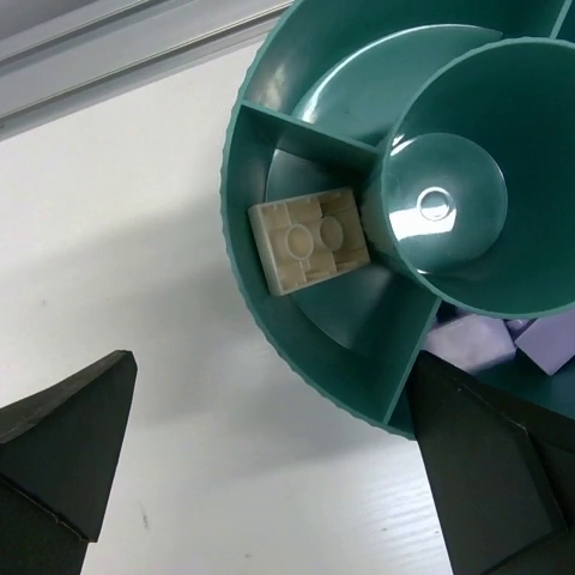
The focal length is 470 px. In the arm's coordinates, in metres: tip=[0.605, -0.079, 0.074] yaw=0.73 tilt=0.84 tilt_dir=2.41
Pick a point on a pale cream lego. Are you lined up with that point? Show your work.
Pale cream lego: pixel (307, 242)
Going straight down, the gripper lands at: (291, 333)
Error right in the picture ≈ 0.011 m
Error up in the picture ≈ 0.038 m
Picture right, in the arm's axes = (cos(yaw), sin(yaw)) = (cos(0.73), sin(0.73)) = (0.745, 0.667)
Picture up, in the arm's axes = (-sin(yaw), cos(yaw)) = (-0.667, 0.745)
Move = error right · picture right + error up · picture up = 0.011 · (0.745, 0.667) + 0.038 · (-0.667, 0.745) = (-0.017, 0.036) m
Target = tip + move = (0.605, -0.079) + (-0.017, 0.036) = (0.588, -0.043) m
Length of the move = √((-0.017)² + 0.036²) = 0.040 m
Lined up (within 0.02 m)? 0.040 ≥ 0.02, so no
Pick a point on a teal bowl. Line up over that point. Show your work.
Teal bowl: pixel (340, 84)
Going straight down, the gripper lands at: (291, 333)
Error right in the picture ≈ 0.023 m
Error up in the picture ≈ 0.096 m
Picture right, in the arm's axes = (cos(yaw), sin(yaw)) = (cos(0.73), sin(0.73)) = (0.745, 0.667)
Picture up, in the arm's axes = (-sin(yaw), cos(yaw)) = (-0.667, 0.745)
Move = error right · picture right + error up · picture up = 0.023 · (0.745, 0.667) + 0.096 · (-0.667, 0.745) = (-0.047, 0.087) m
Target = tip + move = (0.605, -0.079) + (-0.047, 0.087) = (0.558, 0.008) m
Length of the move = √((-0.047)² + 0.087²) = 0.099 m
Lined up before moving (within 0.02 m)? 0.099 ≥ 0.02, so no
